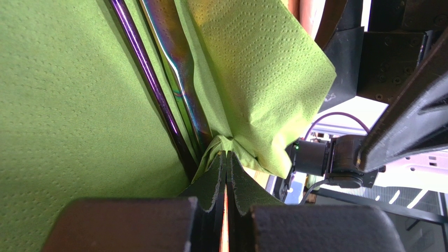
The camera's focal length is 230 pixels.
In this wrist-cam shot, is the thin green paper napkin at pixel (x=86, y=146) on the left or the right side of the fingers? left
